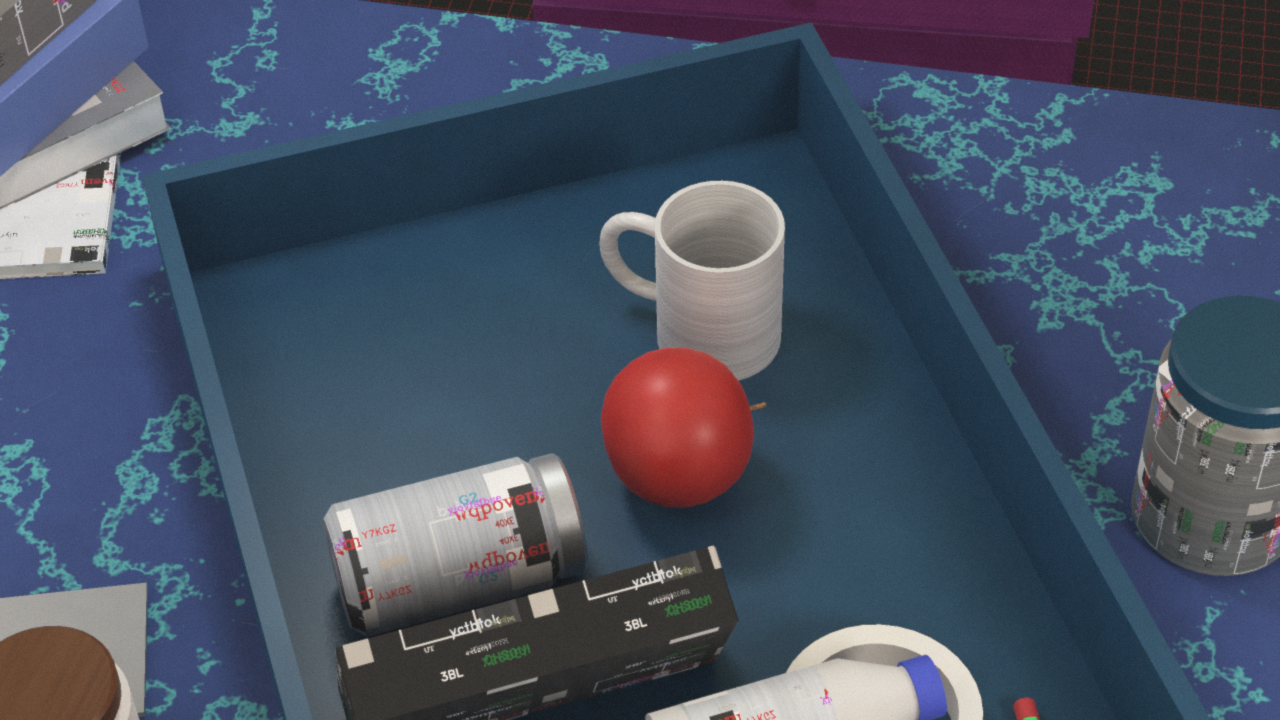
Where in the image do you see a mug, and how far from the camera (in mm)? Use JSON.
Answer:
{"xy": [705, 296], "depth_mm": 1295}

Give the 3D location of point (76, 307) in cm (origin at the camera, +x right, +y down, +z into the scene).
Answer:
(-32.4, -3.0, 139.7)

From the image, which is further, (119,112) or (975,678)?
(119,112)

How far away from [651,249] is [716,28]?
0.875 meters

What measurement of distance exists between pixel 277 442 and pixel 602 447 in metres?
0.177

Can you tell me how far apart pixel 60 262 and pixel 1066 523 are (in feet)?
1.972

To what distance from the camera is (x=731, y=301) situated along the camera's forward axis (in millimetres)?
1297

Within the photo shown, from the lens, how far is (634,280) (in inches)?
53.58

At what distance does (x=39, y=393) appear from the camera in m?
1.353

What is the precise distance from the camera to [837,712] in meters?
1.114

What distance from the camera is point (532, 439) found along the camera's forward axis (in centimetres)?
132.0

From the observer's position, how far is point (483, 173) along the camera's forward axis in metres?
1.426

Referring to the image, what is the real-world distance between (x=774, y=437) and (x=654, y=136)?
22.8 cm

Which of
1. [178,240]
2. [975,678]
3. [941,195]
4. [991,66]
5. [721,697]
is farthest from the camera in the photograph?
[991,66]

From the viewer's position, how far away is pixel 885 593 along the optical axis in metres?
1.246

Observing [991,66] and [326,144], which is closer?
[326,144]

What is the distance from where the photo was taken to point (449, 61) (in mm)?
1534

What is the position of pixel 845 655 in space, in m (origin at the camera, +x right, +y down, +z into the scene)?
(0.101, 0.146, 1.198)

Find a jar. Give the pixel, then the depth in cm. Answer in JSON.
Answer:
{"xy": [455, 543], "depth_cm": 119.6}
